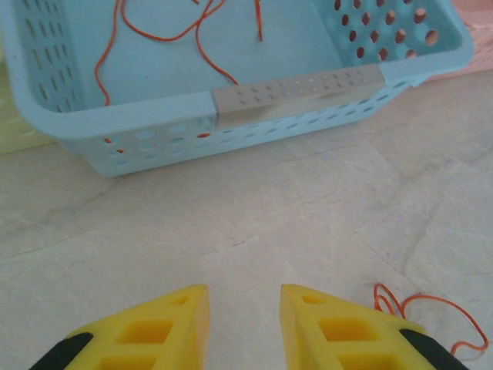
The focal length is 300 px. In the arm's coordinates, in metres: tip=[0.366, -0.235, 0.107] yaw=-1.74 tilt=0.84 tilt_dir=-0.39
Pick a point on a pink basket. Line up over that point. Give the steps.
Pink basket: pixel (474, 17)
Going straight down, the gripper lands at: (208, 300)
Gap right in the picture ≈ 0.130 m
Gap up in the picture ≈ 0.144 m
Picture right, in the arm's axes = (cos(yaw), sin(yaw)) = (cos(-1.74), sin(-1.74)) = (-0.168, -0.986)
Picture up, in the arm's axes = (-sin(yaw), cos(yaw)) = (0.986, -0.168)
Move = gap right * picture right + gap up * picture up = 0.130 * (-0.168, -0.986) + 0.144 * (0.986, -0.168) = (0.120, -0.152) m
New position = tip + move = (0.366, -0.235) + (0.120, -0.152) = (0.486, -0.387) m
Length of the move = sqrt(0.120^2 + (-0.152)^2) = 0.194 m
Already lined up (within 0.02 m)? 0.194 >= 0.02, so no
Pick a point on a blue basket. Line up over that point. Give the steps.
Blue basket: pixel (331, 62)
Going straight down, the gripper lands at: (208, 300)
Gap right in the picture ≈ 0.088 m
Gap up in the picture ≈ 0.173 m
Picture right, in the arm's axes = (cos(yaw), sin(yaw)) = (cos(-1.74), sin(-1.74)) = (-0.168, -0.986)
Picture up, in the arm's axes = (-sin(yaw), cos(yaw)) = (0.986, -0.168)
Move = gap right * picture right + gap up * picture up = 0.088 * (-0.168, -0.986) + 0.173 * (0.986, -0.168) = (0.156, -0.116) m
New position = tip + move = (0.366, -0.235) + (0.156, -0.116) = (0.522, -0.351) m
Length of the move = sqrt(0.156^2 + (-0.116)^2) = 0.194 m
Already lined up (within 0.02 m)? 0.194 >= 0.02, so no
